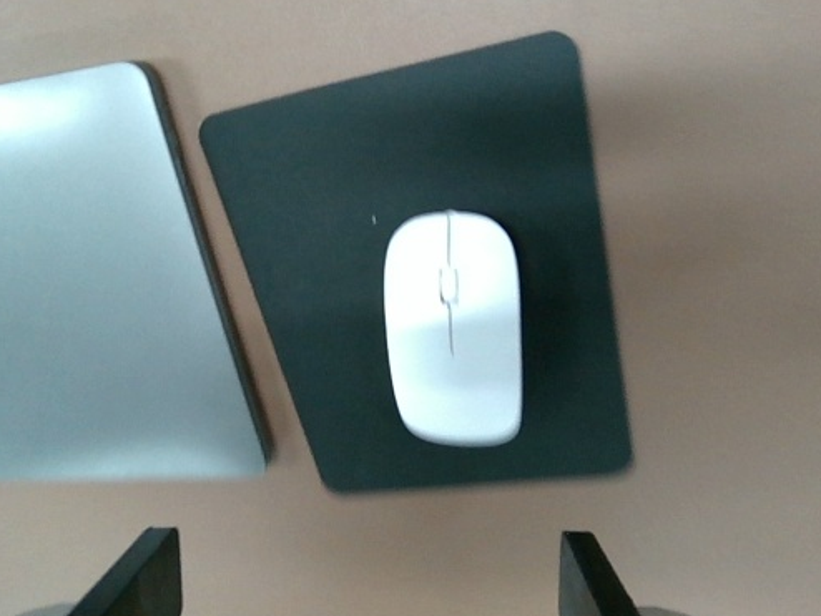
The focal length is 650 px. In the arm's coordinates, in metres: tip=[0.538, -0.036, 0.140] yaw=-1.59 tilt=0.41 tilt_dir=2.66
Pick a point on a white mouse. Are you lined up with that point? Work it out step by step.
White mouse: pixel (452, 303)
Where the gripper would land: (442, 321)
Error right in the picture ~ 0.004 m
Error up in the picture ~ 0.008 m
Picture right, in the arm's axes = (cos(yaw), sin(yaw)) = (cos(-1.59), sin(-1.59)) = (-0.019, -1.000)
Picture up, in the arm's axes = (-sin(yaw), cos(yaw)) = (1.000, -0.019)
Move = error right * picture right + error up * picture up = 0.004 * (-0.019, -1.000) + 0.008 * (1.000, -0.019) = (0.008, -0.004) m
New position = tip + move = (0.538, -0.036) + (0.008, -0.004) = (0.546, -0.040) m
Distance to move = sqrt(0.008**2 + (-0.004)**2) = 0.009 m
Lined up (within 0.02 m)? 0.009 < 0.02, so yes
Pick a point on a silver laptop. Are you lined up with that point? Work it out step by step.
Silver laptop: pixel (54, 337)
Where the gripper would land: (442, 321)
Error right in the picture ~ -0.200 m
Error up in the picture ~ -0.027 m
Picture right, in the arm's axes = (cos(yaw), sin(yaw)) = (cos(-1.59), sin(-1.59)) = (-0.019, -1.000)
Picture up, in the arm's axes = (-sin(yaw), cos(yaw)) = (1.000, -0.019)
Move = error right * picture right + error up * picture up = -0.200 * (-0.019, -1.000) + (-0.027) * (1.000, -0.019) = (-0.023, 0.201) m
New position = tip + move = (0.538, -0.036) + (-0.023, 0.201) = (0.515, 0.165) m
Distance to move = sqrt((-0.023)**2 + 0.201**2) = 0.202 m
Lined up (within 0.02 m)? 0.202 >= 0.02, so no
